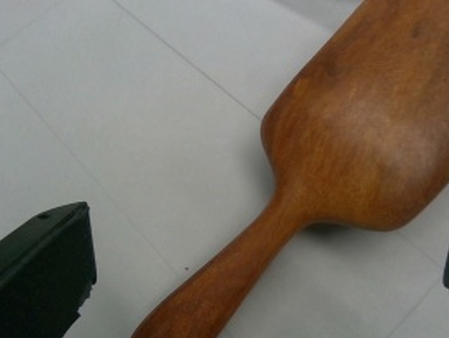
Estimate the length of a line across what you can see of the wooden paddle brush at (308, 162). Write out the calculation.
True span ~ 7.3 cm
Edge pixels: (262, 122), (385, 230)
Span in pixels = sqrt((385 - 262)**2 + (230 - 122)**2) = 164 px
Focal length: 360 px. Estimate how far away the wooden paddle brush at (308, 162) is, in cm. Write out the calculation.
Distance = focal length * true span / span in pixels = 360 * 7.3 / 164 = 16.0 cm
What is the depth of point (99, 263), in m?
0.188
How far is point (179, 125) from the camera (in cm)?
21.2
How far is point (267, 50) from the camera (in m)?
0.224
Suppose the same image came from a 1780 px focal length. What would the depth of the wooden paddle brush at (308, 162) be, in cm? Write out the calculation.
Distance = focal length * true span / span in pixels = 1780 * 7.3 / 164 = 79.2 cm
